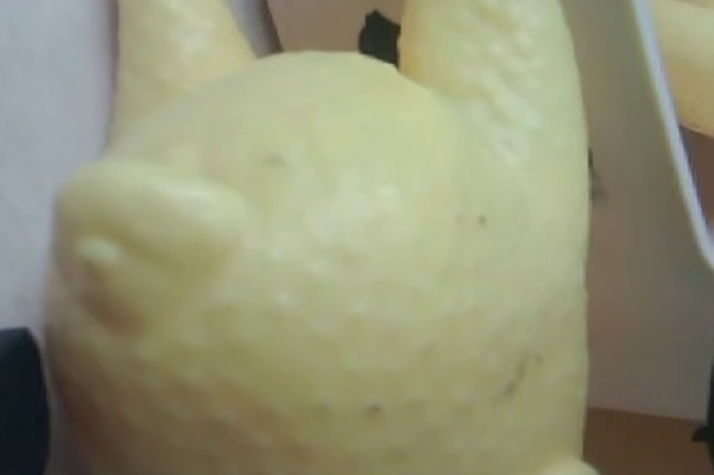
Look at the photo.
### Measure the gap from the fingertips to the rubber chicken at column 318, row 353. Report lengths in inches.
Approximately 1.0 in

